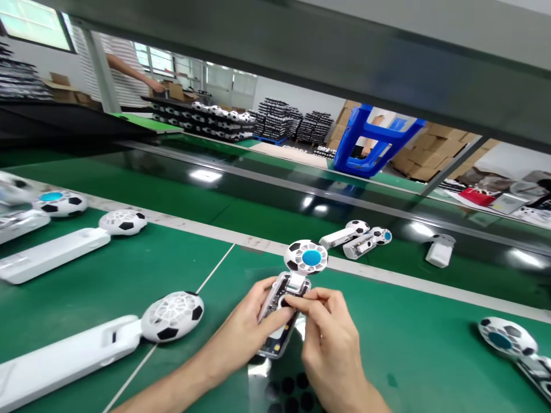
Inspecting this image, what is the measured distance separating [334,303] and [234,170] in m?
0.689

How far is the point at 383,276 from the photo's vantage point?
0.379 m

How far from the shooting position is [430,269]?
0.483m

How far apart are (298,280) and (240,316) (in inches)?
3.30

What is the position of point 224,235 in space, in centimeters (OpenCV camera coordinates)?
(-11.1, 8.5, 41.4)

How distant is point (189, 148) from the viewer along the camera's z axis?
1260mm

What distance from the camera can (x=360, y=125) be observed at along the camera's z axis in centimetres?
85.2

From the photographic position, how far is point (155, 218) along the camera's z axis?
42.7cm

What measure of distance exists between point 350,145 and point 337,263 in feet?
2.894

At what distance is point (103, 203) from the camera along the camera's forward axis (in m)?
0.437

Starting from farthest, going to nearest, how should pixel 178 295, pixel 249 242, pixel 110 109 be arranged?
pixel 110 109, pixel 249 242, pixel 178 295

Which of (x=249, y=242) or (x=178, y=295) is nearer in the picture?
(x=178, y=295)

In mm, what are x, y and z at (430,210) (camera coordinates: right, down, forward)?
(996, 37, 1037)

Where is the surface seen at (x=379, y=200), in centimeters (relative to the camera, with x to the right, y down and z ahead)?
(67.1, -5.0, 107.6)

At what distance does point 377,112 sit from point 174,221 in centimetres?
200.9

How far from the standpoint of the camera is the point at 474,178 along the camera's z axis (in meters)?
5.358

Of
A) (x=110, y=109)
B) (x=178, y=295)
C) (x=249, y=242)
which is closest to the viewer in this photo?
(x=178, y=295)

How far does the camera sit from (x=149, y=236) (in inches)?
14.85

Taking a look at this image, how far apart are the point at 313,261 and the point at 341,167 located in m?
0.958

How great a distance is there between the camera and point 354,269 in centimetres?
38.4

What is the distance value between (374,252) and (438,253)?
17.8cm

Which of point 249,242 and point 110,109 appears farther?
point 110,109
